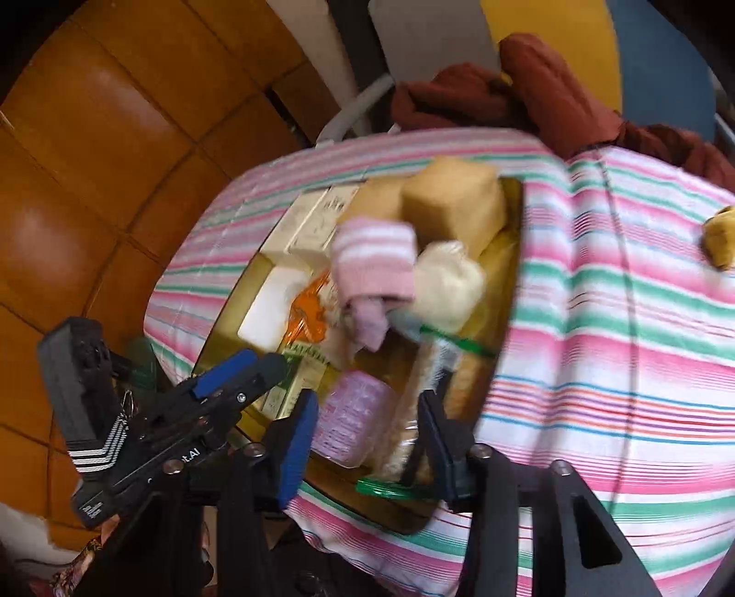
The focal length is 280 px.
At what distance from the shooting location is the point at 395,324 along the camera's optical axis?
0.188 metres

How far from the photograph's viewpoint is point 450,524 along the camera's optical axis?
14.5 centimetres

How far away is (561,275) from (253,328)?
0.308m

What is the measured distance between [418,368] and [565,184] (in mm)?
279

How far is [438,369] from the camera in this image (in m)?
0.159

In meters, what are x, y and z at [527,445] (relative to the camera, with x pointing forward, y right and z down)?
(0.153, 0.108, 0.082)

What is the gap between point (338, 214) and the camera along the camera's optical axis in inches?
10.49

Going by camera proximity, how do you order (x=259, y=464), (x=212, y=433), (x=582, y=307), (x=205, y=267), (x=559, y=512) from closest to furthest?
(x=559, y=512) → (x=259, y=464) → (x=212, y=433) → (x=582, y=307) → (x=205, y=267)

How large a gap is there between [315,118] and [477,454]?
139.5 cm

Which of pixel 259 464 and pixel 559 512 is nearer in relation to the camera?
pixel 559 512

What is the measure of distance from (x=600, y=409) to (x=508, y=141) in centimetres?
34.4

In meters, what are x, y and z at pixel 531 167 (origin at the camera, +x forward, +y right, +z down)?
(0.252, 0.193, -0.179)

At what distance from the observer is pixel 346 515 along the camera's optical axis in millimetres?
177

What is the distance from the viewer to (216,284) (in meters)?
0.427

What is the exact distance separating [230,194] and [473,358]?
2.392ft

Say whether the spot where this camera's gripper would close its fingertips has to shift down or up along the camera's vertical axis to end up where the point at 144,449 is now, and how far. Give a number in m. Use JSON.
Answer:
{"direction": "down", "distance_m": 0.021}

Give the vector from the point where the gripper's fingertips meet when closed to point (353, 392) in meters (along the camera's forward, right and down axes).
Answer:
(0.055, -0.009, 0.011)

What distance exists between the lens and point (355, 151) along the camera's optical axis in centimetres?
43.6

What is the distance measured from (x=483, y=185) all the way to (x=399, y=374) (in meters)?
0.157

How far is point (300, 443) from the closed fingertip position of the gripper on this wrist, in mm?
46

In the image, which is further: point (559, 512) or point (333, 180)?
point (333, 180)

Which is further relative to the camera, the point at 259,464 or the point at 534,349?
the point at 534,349

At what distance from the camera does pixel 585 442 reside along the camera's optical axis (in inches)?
5.11

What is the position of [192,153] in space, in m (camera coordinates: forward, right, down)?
(0.680, -0.572, -0.555)

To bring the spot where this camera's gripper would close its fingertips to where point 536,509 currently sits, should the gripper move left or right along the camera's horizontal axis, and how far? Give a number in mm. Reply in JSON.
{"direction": "right", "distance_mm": 50}

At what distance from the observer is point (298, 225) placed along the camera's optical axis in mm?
289

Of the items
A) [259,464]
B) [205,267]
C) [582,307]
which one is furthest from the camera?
[205,267]
